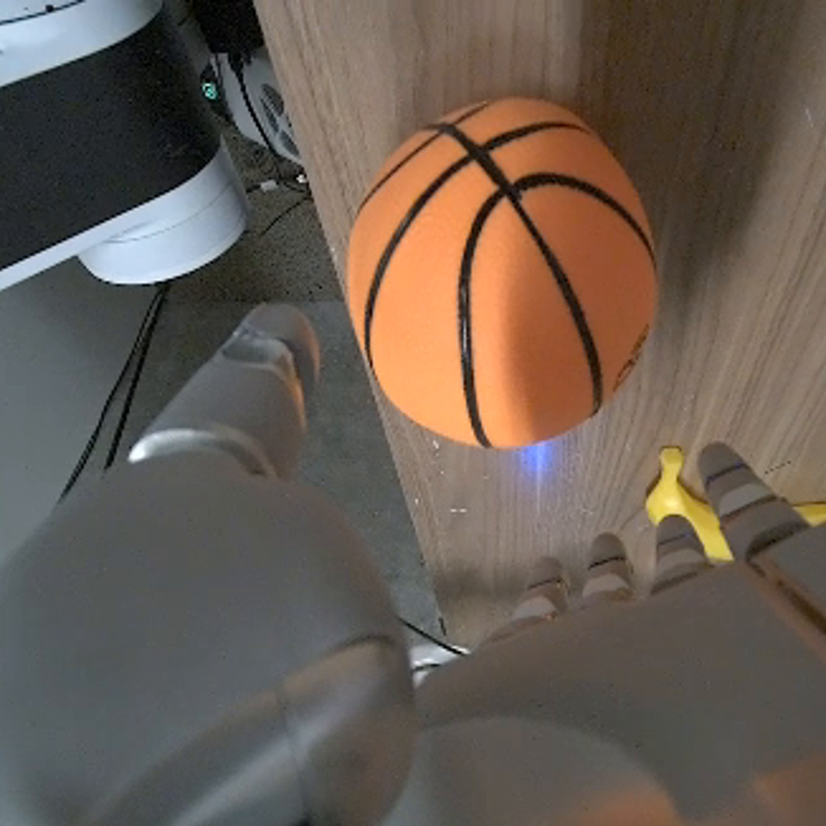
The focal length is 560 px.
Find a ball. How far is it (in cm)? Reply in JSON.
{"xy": [502, 267], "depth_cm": 16.9}
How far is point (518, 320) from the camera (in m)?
0.175
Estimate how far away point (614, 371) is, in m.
0.194
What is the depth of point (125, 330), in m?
1.317
